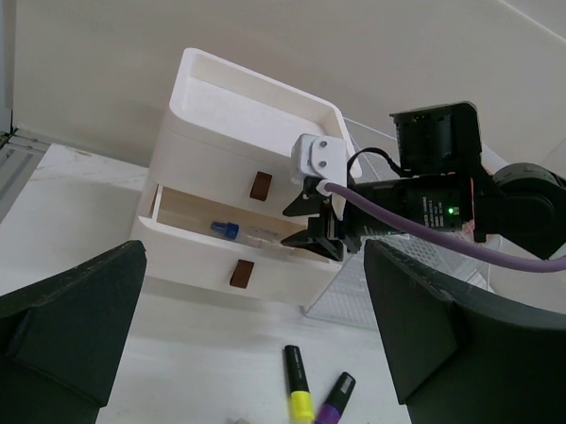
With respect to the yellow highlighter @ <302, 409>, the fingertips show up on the left side of the frame.
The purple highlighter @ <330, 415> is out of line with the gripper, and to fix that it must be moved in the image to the left.
